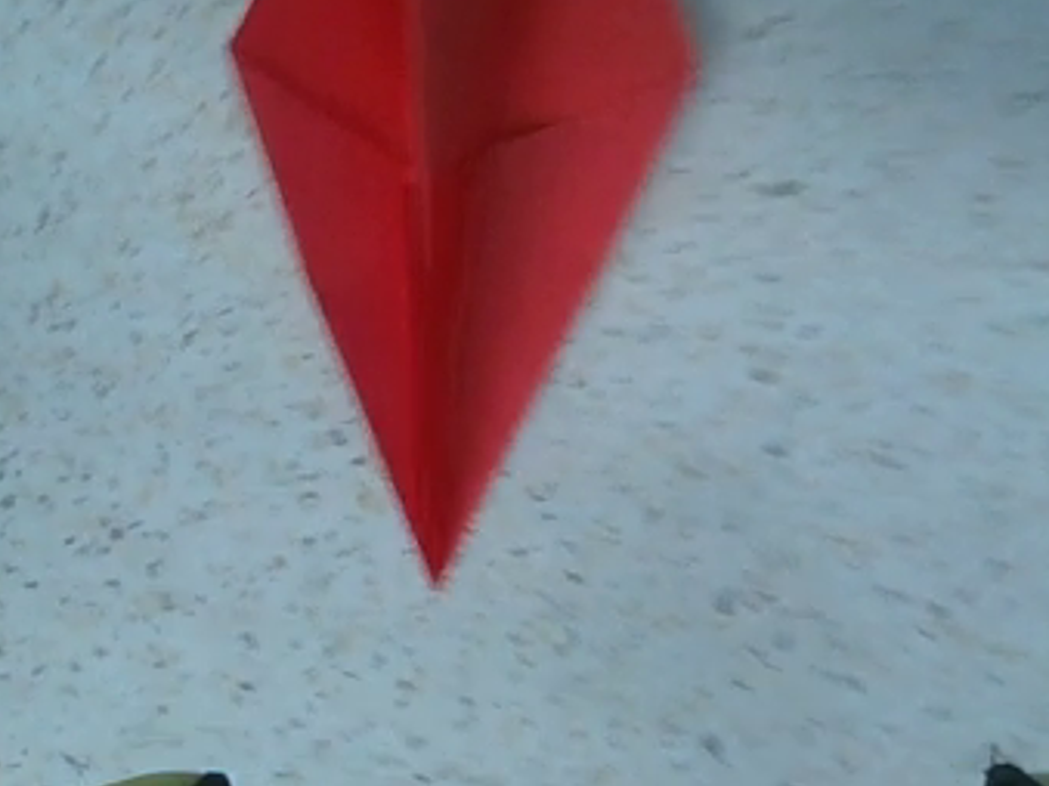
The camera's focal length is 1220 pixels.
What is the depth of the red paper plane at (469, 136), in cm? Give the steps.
Actual size ≈ 10.0 cm
Edges: (236, 31), (625, 207)
Apparent size = √((625 - 236)² + (207 - 31)²) = 427 px
Distance from the camera = focal length · actual size / apparent size = 1220 · 10.0 / 427 = 28.6 cm
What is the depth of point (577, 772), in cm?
27.5
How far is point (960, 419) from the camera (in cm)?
27.6
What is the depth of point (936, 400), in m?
0.277
